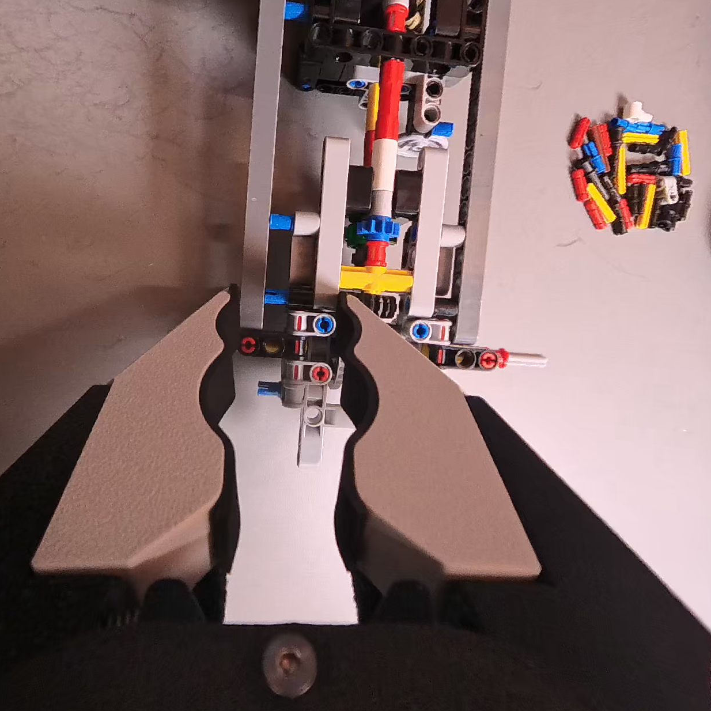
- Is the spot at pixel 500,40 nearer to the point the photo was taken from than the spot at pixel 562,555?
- No.
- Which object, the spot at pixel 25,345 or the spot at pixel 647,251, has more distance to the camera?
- The spot at pixel 647,251.
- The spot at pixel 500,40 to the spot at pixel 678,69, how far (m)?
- 0.174 m.
